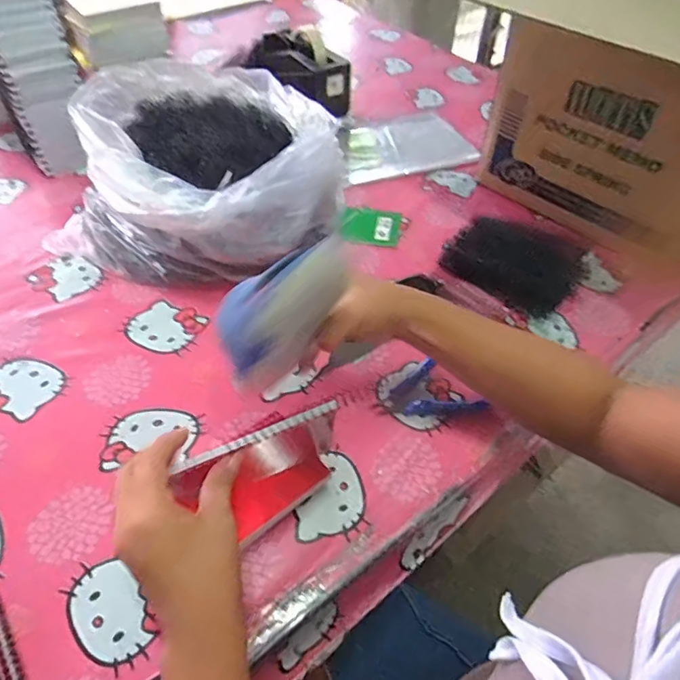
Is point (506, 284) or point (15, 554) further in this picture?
point (506, 284)

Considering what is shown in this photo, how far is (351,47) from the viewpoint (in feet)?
3.85

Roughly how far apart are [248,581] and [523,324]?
40.5 centimetres

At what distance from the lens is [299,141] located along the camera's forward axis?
0.58 metres

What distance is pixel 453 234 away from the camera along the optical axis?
722 mm

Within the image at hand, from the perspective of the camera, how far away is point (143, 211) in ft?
1.76

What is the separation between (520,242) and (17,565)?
2.108 ft

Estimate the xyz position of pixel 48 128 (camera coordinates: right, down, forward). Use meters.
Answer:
(-0.406, -0.295, 0.727)

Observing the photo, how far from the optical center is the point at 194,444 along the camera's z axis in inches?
19.49

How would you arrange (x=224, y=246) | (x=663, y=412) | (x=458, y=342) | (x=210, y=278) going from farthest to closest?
1. (x=210, y=278)
2. (x=224, y=246)
3. (x=458, y=342)
4. (x=663, y=412)

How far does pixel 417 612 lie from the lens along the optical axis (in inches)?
22.29

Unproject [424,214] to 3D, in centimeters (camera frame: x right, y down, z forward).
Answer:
(12.1, -18.0, 74.7)

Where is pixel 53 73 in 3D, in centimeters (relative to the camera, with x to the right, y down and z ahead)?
(-38.1, -35.4, 69.2)

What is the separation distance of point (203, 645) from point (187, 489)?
0.13m

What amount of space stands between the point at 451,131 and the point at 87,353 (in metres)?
0.69

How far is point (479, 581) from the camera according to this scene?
1128 millimetres

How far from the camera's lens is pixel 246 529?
420 millimetres

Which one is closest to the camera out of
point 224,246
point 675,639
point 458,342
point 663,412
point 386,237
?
point 675,639

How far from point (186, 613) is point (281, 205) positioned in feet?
1.35

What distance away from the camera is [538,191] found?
28.72 inches

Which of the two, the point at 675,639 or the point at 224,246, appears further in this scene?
the point at 224,246

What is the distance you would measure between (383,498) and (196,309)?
31.8 cm

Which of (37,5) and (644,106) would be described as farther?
(37,5)
